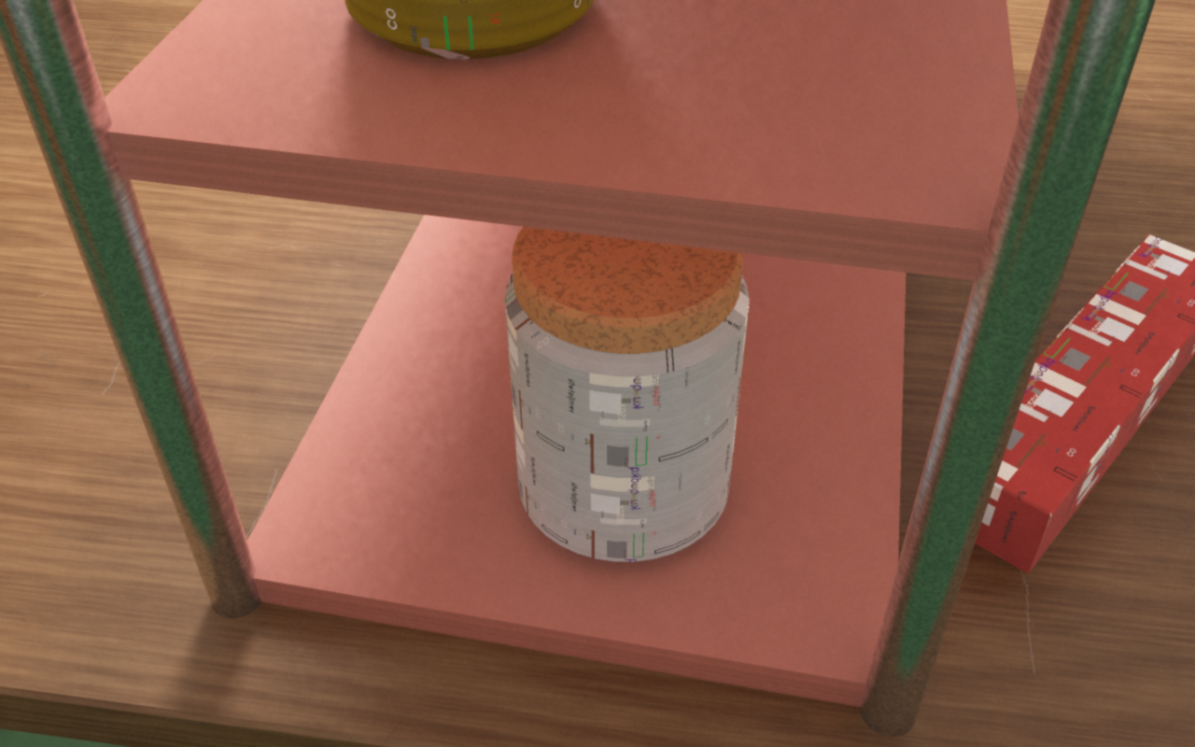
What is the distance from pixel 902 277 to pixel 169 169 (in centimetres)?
37.0

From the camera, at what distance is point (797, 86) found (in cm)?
33.1

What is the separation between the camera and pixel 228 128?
0.316 m

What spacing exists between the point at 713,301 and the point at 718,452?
2.81 inches

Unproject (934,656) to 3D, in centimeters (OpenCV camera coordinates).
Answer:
(11.0, 9.2, 38.4)

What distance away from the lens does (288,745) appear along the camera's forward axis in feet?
1.386

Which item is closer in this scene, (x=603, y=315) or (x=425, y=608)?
(x=603, y=315)

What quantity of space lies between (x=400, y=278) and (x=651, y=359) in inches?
9.20

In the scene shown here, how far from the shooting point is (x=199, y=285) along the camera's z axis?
60.0cm

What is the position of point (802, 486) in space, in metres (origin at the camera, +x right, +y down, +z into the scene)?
(0.083, 0.046, 0.478)

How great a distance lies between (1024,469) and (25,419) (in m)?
0.428

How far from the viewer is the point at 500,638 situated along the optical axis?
0.438m

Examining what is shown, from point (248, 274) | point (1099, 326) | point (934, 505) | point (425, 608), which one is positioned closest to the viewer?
point (934, 505)

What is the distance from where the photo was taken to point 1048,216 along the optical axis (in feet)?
0.863

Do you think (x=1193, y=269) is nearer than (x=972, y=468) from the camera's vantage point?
No

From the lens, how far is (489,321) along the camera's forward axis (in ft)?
1.820

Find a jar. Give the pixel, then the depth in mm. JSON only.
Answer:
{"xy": [624, 388], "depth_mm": 382}

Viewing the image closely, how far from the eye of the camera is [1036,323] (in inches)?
11.22
